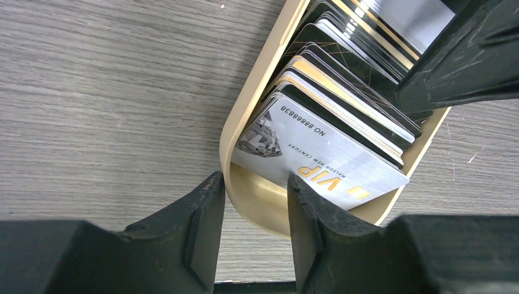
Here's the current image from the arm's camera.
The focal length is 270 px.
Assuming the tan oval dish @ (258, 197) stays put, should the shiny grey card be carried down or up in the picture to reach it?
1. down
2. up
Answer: 1. down
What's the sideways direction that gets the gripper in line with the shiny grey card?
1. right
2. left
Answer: 1. right
